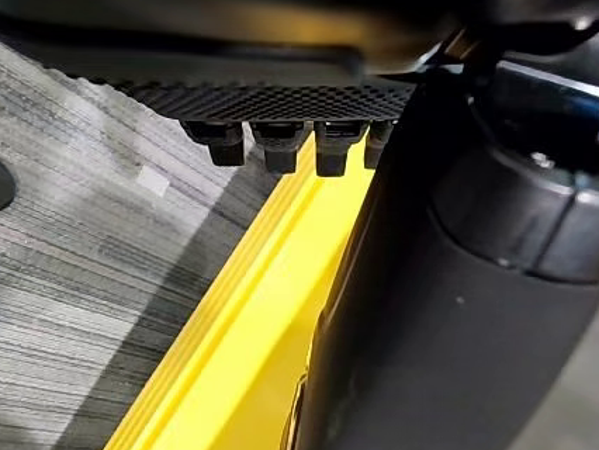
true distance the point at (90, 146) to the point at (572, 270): 570 millimeters
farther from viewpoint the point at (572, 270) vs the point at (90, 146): the point at (90, 146)
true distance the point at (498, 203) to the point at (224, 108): 59 millimeters
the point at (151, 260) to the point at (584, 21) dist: 625 millimeters
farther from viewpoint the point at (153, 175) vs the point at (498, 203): the point at (153, 175)
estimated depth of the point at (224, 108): 91 millimeters
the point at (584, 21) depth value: 51 millimeters
